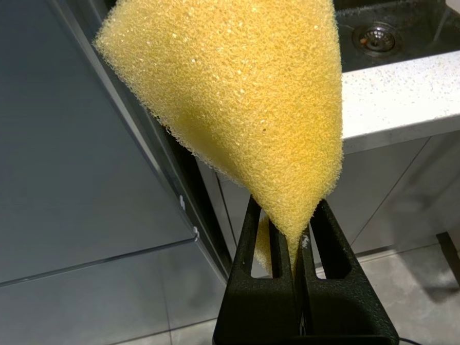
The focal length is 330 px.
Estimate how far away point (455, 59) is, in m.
0.446
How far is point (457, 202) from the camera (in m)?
0.776
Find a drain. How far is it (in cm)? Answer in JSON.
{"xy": [376, 37], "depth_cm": 76.3}
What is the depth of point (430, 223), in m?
0.900
